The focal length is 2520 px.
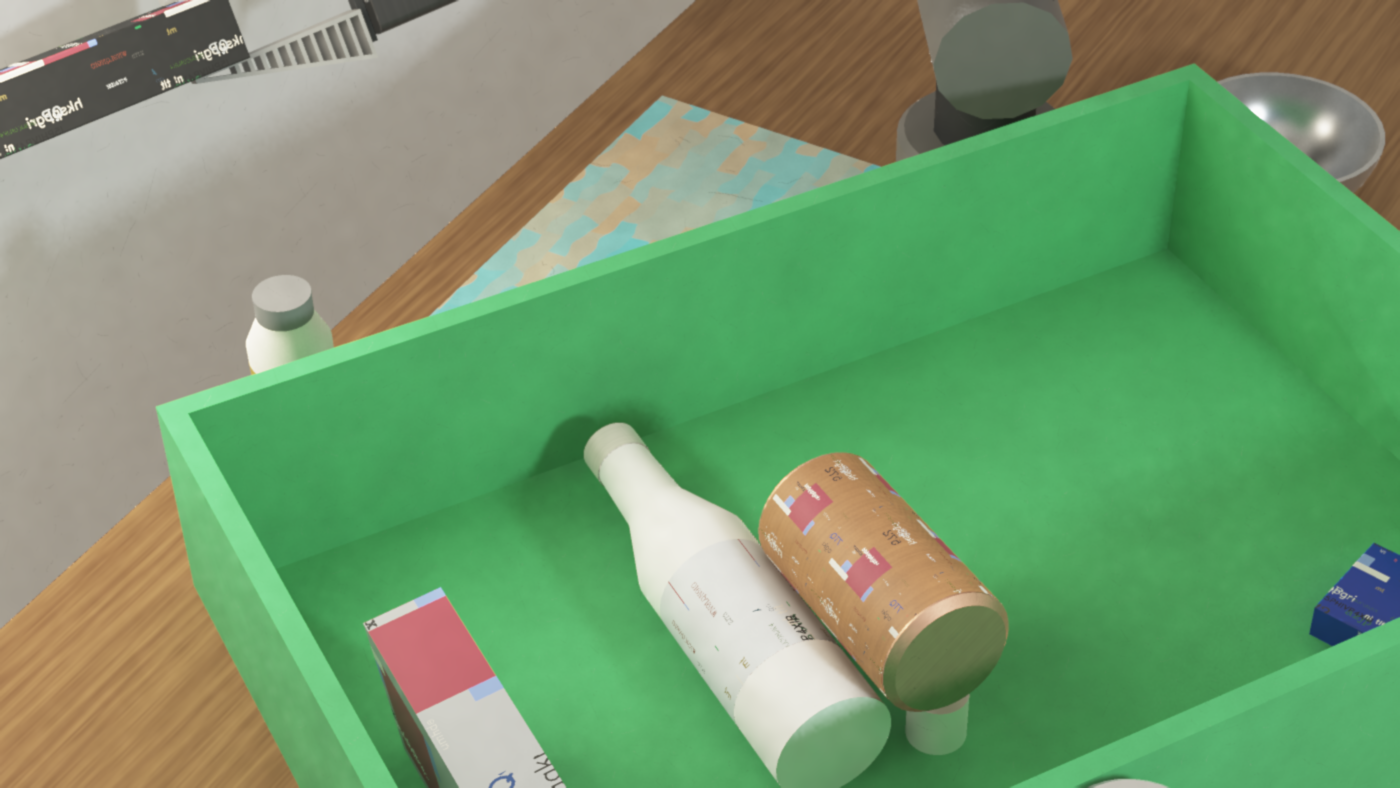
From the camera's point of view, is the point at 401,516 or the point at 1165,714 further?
the point at 401,516

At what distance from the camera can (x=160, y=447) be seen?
66.40 inches

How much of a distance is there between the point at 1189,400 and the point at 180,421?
53.8cm

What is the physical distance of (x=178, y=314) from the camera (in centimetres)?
165.4

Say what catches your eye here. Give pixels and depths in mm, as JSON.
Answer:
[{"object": "can", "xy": [883, 582], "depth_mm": 1118}]

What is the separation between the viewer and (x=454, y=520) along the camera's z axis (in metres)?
1.30

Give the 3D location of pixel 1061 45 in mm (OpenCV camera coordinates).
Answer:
(202, -195, 1410)

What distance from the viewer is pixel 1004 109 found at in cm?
143.6

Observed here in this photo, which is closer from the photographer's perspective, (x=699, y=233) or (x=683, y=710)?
(x=683, y=710)

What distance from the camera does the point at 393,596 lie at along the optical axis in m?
1.26

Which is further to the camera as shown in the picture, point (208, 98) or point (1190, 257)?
point (208, 98)

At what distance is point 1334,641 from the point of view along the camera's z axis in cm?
121.7

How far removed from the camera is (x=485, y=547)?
4.210ft

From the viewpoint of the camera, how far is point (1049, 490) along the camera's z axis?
130.8cm

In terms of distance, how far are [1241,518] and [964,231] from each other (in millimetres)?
218

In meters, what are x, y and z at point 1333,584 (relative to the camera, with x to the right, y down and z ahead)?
(0.315, 0.095, 1.253)

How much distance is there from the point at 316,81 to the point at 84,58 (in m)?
0.34

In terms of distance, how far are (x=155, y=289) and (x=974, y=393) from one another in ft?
1.86
